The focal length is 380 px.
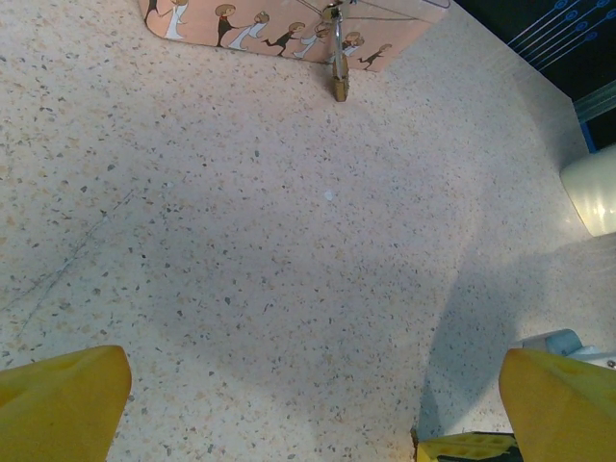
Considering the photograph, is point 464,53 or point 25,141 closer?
point 25,141

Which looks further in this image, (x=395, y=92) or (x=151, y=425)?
(x=395, y=92)

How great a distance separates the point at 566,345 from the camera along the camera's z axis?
0.592 feet

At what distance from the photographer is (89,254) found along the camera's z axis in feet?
0.60

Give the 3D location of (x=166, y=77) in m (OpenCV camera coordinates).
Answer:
(-0.091, -0.099, 0.241)

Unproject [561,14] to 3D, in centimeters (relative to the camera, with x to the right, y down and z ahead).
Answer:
(43.0, -36.5, 62.8)

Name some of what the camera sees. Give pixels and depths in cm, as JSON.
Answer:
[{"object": "padlock", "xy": [340, 89], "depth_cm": 32.1}, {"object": "pink box", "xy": [192, 19], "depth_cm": 24.0}]

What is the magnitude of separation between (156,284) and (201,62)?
160 millimetres

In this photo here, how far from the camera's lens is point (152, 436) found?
17.3cm

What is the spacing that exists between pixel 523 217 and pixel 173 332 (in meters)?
0.44

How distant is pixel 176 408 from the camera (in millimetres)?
182

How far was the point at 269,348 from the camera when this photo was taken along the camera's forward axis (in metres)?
0.22

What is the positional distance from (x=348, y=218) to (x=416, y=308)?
0.301 ft

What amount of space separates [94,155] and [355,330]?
193 mm

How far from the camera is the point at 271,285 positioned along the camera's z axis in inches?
9.23

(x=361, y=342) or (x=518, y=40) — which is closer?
(x=361, y=342)

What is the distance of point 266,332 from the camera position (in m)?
0.22

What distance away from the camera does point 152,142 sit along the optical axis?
0.22 m
